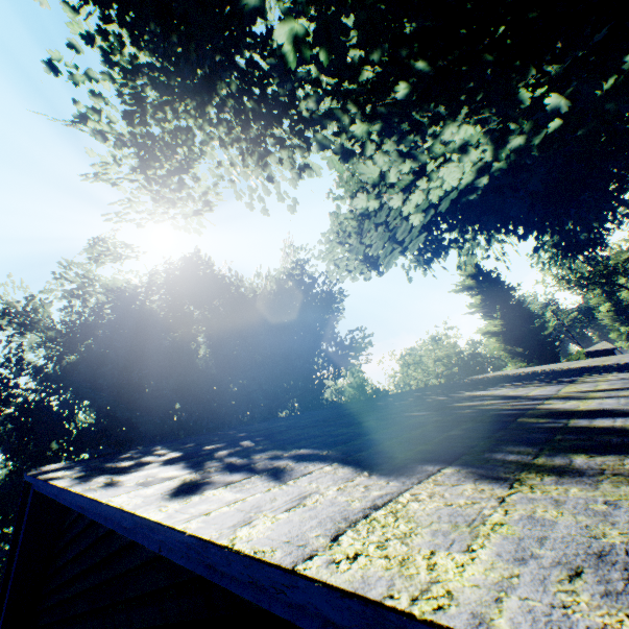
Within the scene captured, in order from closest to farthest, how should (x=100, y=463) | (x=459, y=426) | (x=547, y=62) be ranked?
(x=459, y=426), (x=100, y=463), (x=547, y=62)

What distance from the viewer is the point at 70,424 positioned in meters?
18.8

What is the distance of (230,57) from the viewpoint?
7504 mm

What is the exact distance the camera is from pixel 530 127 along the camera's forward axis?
4932 millimetres

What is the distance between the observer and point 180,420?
2029 cm

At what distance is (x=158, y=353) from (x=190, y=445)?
17363 millimetres

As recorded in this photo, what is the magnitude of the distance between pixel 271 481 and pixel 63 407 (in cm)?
2006

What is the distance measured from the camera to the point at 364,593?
2.48ft

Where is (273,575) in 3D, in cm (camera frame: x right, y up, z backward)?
(-12, -75, -95)

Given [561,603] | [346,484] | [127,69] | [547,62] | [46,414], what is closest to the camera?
[561,603]

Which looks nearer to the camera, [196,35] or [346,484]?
[346,484]

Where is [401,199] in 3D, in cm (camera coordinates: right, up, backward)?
(174, 230, -674)

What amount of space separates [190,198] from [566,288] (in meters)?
68.6

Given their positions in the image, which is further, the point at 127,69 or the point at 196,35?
the point at 127,69

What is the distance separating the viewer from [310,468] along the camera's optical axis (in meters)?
2.07

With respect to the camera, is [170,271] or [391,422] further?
[170,271]

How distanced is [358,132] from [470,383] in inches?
318

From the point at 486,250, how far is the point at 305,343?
11701 mm

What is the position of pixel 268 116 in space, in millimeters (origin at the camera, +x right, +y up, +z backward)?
(-1099, 4718, -7996)

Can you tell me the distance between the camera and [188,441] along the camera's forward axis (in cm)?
513

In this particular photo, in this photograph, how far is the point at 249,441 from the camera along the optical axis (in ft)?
12.9

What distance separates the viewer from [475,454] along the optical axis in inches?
71.9

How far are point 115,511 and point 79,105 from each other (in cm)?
995
